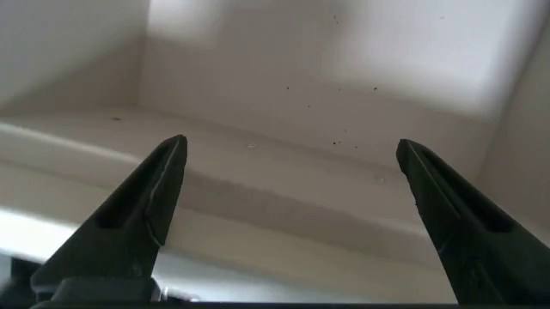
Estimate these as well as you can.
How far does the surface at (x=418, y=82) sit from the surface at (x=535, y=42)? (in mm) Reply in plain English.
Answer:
As the crow flies, the surface at (x=535, y=42) to the surface at (x=418, y=82) is 93 millimetres.
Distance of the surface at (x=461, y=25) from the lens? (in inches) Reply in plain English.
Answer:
The surface at (x=461, y=25) appears at a camera distance of 10.0 inches.
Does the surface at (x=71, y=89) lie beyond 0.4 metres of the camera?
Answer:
nope
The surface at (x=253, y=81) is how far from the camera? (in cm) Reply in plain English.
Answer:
The distance between the lens and the surface at (x=253, y=81) is 27.4 centimetres.
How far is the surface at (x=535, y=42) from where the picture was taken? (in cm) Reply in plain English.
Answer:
The depth of the surface at (x=535, y=42) is 23.7 centimetres.
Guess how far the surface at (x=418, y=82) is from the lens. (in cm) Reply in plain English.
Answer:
Looking through the camera, the surface at (x=418, y=82) is about 26.7 centimetres away.
